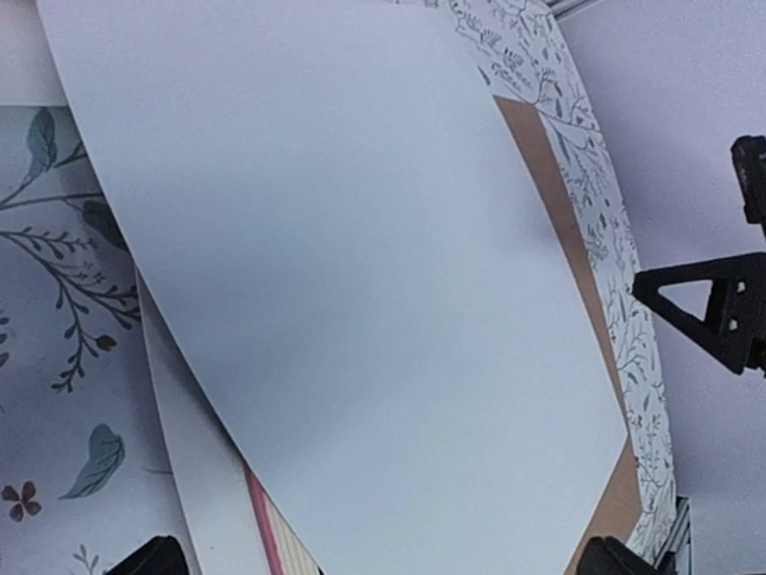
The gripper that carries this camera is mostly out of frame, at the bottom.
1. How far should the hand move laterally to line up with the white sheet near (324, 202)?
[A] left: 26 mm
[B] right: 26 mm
A
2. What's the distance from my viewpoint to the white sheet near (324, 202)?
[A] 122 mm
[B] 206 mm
B
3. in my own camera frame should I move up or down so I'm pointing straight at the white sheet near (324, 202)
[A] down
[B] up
B
